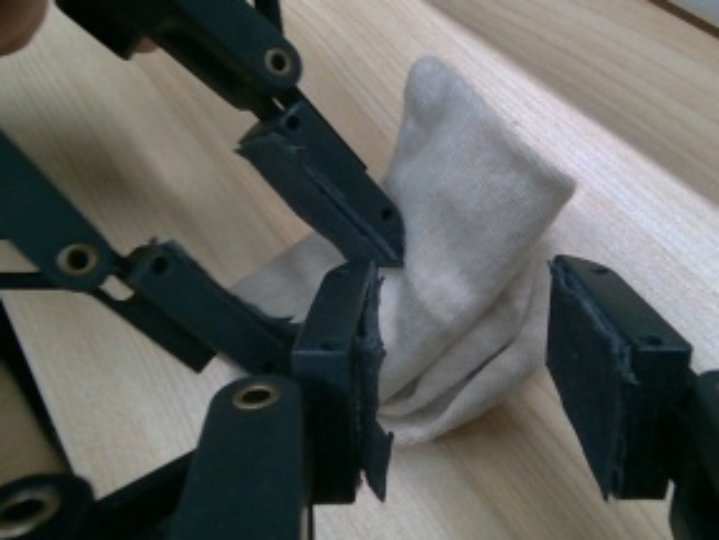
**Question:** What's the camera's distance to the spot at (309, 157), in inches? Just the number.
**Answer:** 4.3

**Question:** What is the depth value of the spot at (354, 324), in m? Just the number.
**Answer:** 0.073

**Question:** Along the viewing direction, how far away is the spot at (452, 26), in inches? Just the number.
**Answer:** 7.2

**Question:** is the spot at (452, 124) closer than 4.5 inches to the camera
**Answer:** yes

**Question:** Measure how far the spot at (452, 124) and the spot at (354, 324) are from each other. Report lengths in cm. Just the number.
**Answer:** 3.6

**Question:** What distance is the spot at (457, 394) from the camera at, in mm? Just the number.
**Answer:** 102

